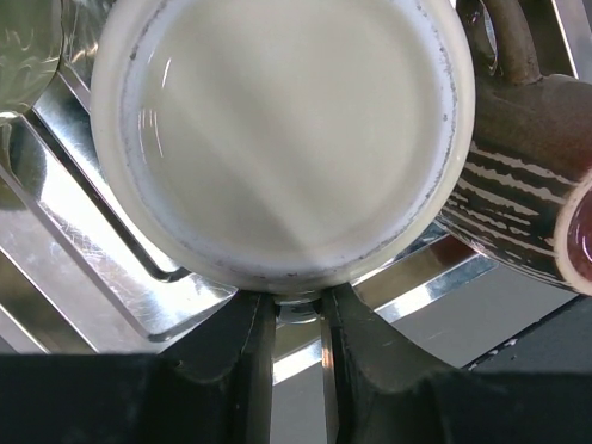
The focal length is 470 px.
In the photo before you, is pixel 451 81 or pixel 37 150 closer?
pixel 451 81

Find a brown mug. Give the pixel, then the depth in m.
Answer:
(575, 198), 0.107 m

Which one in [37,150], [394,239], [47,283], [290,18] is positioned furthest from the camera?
[47,283]

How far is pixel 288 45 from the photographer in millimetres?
89

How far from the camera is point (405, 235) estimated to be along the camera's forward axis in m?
0.108

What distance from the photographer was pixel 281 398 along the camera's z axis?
0.233 meters

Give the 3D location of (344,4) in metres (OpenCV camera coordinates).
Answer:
(0.009, -0.041, 0.087)

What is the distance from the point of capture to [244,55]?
0.293 feet

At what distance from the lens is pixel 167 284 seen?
0.665 feet

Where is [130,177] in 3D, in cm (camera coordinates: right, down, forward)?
(-3.4, -0.9, 9.6)

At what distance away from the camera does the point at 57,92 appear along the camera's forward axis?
16.9 centimetres

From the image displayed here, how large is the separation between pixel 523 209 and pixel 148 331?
164 mm

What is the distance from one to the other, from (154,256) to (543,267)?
5.74 inches

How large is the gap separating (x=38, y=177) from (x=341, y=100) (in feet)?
0.456

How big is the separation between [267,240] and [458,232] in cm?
7.6

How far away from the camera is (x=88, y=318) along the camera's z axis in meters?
0.205

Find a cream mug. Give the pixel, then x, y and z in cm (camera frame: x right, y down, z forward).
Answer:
[284,106], at (-0.2, -2.3, 9.4)

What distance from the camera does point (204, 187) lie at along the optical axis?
99mm

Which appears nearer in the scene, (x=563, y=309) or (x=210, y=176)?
(x=210, y=176)
